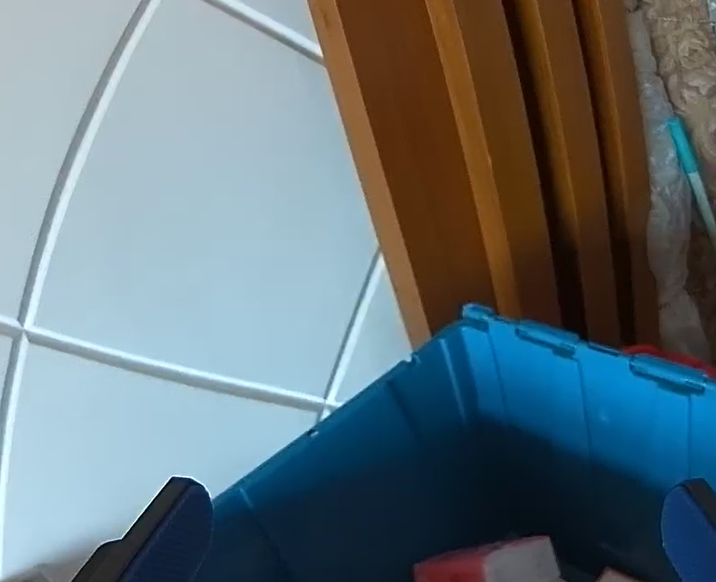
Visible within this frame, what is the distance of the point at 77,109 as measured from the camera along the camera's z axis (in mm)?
521

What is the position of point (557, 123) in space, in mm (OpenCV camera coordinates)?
(266, -233, 691)

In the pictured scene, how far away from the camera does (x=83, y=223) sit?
552 mm

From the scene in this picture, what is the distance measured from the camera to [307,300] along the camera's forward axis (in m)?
0.725

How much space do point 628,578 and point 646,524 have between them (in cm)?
8.0

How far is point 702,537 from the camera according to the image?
0.080 m

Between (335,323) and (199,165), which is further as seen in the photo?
(335,323)

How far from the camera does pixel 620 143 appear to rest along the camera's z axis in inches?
30.48

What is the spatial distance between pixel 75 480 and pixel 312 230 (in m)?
0.441

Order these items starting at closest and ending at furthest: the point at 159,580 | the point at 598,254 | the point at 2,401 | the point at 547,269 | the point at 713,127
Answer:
the point at 159,580, the point at 2,401, the point at 547,269, the point at 598,254, the point at 713,127

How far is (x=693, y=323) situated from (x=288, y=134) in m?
0.903

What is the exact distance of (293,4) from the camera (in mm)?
621

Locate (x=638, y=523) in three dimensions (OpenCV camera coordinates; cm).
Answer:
(26.1, 22.1, 43.6)

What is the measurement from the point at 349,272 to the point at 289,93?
0.829 ft

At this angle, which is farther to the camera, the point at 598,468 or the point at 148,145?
the point at 148,145

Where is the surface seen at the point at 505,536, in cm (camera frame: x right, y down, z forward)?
(17.6, 30.5, 61.5)

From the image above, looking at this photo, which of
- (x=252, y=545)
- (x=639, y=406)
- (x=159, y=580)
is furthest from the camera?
(x=252, y=545)

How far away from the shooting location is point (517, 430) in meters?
0.531

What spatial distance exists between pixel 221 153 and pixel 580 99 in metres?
0.490

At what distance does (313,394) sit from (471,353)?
294 millimetres

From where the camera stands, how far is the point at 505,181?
65.2 cm

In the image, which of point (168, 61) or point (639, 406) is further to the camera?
point (168, 61)

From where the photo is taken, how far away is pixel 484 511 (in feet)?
1.922
